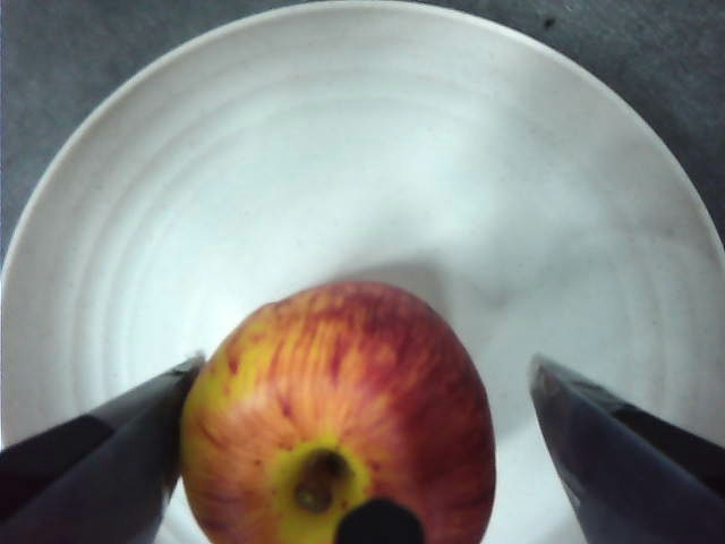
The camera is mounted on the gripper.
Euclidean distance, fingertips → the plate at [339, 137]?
~6.8 centimeters.
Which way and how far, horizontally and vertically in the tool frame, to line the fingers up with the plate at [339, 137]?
0.9 centimeters left and 5.5 centimeters up.
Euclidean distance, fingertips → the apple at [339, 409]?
~4.2 centimeters.
